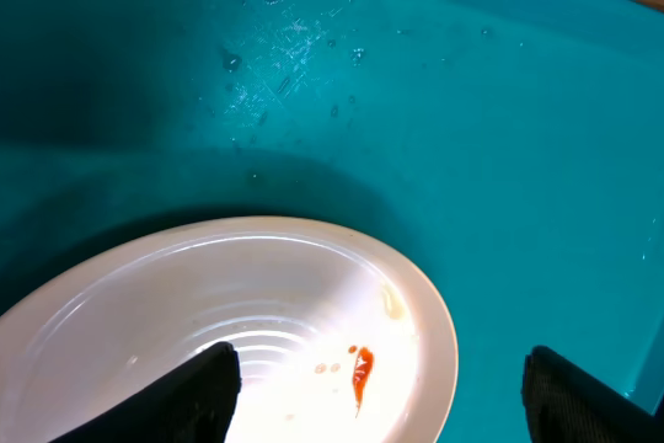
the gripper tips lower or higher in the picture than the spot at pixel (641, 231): lower
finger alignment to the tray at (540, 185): 0.08 m to the right and 0.00 m up
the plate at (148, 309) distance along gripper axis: 0.04 m
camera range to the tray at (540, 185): 0.20 m
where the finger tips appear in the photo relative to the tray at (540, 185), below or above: below
